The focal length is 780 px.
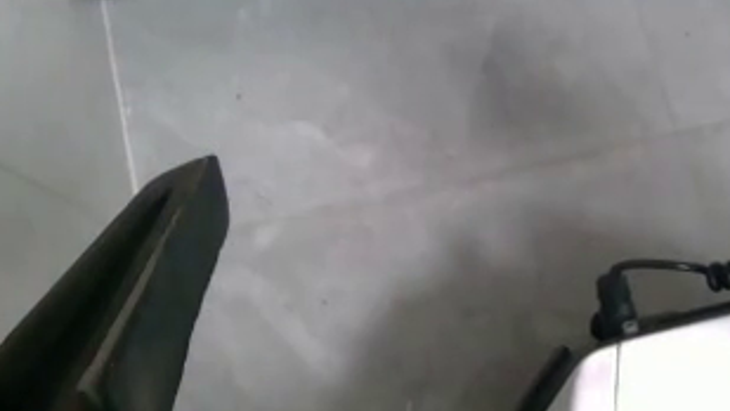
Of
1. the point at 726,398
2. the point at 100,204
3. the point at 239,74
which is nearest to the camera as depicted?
the point at 726,398

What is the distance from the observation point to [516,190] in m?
0.78

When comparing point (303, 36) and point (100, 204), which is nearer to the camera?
point (100, 204)

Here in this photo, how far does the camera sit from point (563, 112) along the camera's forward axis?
31.24 inches

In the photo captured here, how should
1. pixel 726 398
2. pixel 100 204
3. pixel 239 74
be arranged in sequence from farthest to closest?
pixel 239 74 → pixel 100 204 → pixel 726 398

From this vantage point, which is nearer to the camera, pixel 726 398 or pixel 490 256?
pixel 726 398

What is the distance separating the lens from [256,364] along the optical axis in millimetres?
743

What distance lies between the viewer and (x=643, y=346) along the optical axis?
483 millimetres

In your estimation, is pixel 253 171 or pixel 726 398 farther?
pixel 253 171

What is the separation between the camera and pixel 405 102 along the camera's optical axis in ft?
2.61

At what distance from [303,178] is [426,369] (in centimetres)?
22.3

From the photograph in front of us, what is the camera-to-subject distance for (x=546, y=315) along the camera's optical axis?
753 millimetres

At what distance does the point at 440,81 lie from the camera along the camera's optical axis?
79.9cm

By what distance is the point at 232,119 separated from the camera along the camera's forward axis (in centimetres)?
79.0

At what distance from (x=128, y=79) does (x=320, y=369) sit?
1.121ft

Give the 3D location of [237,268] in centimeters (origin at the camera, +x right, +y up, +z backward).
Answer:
(-12.2, -6.0, -76.2)

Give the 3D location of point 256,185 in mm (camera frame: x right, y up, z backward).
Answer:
(-106, 20, -777)

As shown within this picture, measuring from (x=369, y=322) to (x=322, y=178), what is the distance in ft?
0.49

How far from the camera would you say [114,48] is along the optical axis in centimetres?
79.8

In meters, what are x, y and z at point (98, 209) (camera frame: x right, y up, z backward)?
(-0.217, -0.003, -0.660)

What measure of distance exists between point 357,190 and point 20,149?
325mm

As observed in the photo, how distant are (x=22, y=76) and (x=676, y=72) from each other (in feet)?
2.03

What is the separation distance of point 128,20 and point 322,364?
0.39 meters
